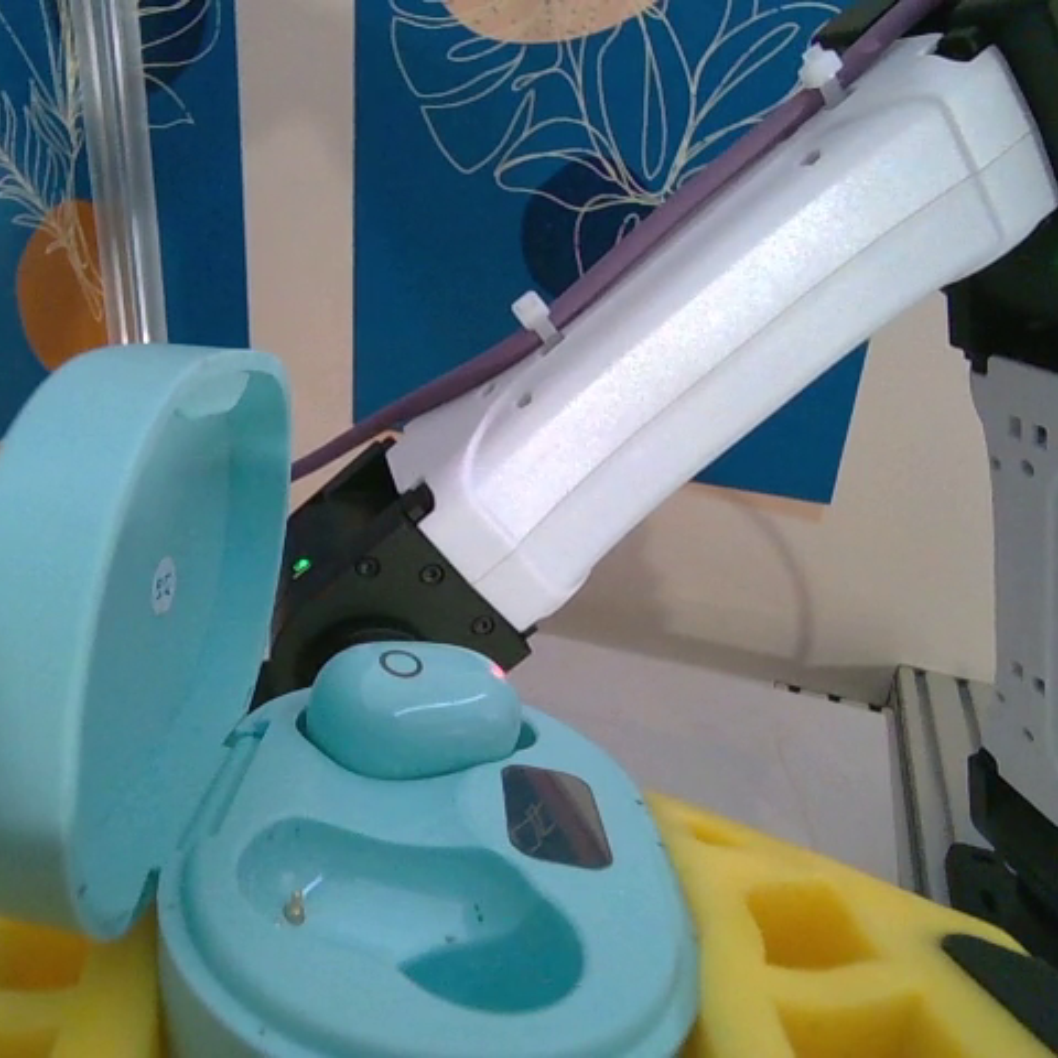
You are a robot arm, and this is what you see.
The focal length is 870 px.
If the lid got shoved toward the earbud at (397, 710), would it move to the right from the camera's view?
Yes.
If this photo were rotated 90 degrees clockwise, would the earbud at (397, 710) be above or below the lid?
Below.
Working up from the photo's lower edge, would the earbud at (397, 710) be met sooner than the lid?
Yes.
